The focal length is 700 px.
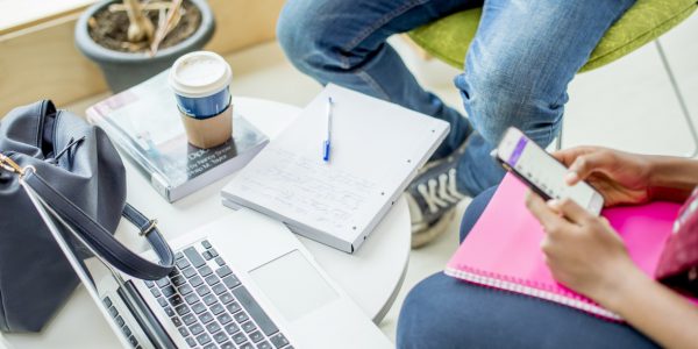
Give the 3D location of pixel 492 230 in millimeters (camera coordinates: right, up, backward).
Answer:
(168, -66, -820)

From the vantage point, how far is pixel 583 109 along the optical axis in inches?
67.2

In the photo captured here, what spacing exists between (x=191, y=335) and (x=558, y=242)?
1.36 feet

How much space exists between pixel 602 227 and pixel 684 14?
1.76 ft

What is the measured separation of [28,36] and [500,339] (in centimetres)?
128

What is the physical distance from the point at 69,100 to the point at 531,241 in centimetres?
127

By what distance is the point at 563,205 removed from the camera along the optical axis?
28.3 inches

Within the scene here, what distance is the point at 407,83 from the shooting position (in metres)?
1.30

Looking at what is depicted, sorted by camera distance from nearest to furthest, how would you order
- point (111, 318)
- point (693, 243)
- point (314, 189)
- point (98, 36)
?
point (693, 243) < point (111, 318) < point (314, 189) < point (98, 36)

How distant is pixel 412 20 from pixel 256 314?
2.00 feet

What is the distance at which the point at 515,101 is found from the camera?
1.05 m

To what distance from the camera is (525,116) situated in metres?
1.06

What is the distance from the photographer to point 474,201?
3.06 ft

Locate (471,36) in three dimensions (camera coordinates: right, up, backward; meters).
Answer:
(0.20, 0.23, -1.16)

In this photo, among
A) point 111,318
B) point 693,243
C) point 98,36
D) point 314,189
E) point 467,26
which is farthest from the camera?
point 98,36

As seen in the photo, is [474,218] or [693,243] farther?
[474,218]

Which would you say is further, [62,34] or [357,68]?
[62,34]

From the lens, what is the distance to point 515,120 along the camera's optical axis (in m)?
1.07

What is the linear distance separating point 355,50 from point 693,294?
0.70 metres

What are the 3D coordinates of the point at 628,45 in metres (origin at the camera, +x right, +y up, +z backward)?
(0.42, 0.19, -1.05)

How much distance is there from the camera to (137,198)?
97 centimetres

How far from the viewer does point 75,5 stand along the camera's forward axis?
1.58 meters

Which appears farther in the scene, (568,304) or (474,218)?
(474,218)
